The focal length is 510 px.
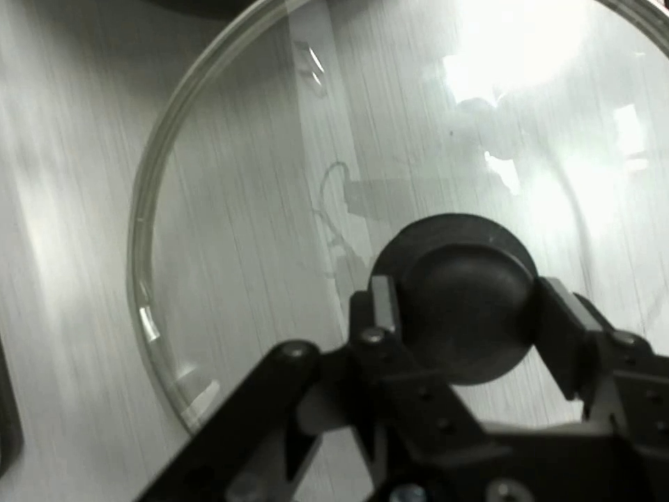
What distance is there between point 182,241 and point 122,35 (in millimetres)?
129

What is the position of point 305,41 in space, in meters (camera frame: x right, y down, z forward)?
(-0.016, -0.122, 0.300)

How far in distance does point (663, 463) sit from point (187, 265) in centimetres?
27.9

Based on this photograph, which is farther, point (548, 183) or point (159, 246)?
point (159, 246)

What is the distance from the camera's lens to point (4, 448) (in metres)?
0.337

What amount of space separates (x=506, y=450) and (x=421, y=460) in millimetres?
14

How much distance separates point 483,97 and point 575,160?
0.063 m

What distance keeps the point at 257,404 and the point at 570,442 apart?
60mm

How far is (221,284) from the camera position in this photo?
0.314 m

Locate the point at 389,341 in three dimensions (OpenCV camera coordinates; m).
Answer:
(0.013, 0.022, 0.125)

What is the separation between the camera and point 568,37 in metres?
0.280

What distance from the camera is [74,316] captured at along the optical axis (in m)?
0.328

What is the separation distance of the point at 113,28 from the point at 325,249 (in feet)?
0.603

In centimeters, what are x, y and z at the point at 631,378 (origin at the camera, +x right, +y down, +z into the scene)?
(6.0, 2.6, 10.0)

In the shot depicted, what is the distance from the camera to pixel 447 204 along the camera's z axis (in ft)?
0.959

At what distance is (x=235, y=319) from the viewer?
31.3 centimetres

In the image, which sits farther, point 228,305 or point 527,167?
point 228,305

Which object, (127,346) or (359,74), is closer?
(359,74)

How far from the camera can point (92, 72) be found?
320 mm

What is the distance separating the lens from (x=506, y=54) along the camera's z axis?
0.935 ft

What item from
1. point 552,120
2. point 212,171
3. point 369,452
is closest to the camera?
point 369,452

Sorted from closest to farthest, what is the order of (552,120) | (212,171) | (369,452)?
(369,452) < (552,120) < (212,171)

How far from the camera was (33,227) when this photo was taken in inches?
12.97
